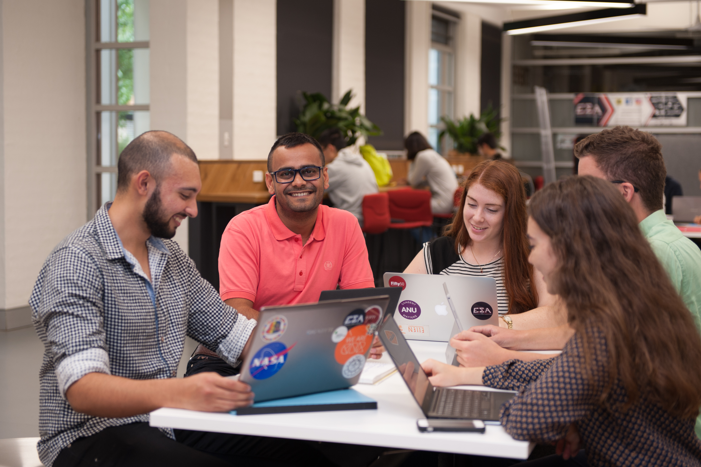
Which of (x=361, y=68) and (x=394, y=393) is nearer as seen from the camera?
(x=394, y=393)

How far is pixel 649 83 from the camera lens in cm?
1201

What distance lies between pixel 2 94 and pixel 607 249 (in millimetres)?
4633

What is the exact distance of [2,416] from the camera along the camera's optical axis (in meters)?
3.28

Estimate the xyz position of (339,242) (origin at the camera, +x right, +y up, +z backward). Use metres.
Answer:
(-0.04, -0.03, -2.60)

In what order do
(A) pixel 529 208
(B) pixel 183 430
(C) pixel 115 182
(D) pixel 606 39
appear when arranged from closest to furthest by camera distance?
(A) pixel 529 208, (B) pixel 183 430, (C) pixel 115 182, (D) pixel 606 39

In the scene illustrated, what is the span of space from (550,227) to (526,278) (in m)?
0.97

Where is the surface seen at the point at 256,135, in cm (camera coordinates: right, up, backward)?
(-89, 92, -635)

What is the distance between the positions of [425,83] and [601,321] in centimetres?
855

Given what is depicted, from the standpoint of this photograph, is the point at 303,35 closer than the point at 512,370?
No

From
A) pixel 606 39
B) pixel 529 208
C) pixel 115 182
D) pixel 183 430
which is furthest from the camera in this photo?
pixel 606 39

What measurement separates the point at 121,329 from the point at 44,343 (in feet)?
0.58

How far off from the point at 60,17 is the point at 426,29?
554 cm

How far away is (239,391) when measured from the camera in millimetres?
1426

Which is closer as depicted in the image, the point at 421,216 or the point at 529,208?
the point at 529,208

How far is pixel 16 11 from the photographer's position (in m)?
4.85

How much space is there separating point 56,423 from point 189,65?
4336 millimetres

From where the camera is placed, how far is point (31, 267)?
5.11 metres

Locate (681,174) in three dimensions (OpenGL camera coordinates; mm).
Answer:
(4922, 871, -9965)

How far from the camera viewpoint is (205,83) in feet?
18.7

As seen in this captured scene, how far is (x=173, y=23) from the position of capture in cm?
552

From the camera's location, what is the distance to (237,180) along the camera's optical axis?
579 centimetres

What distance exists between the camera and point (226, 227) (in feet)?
8.11
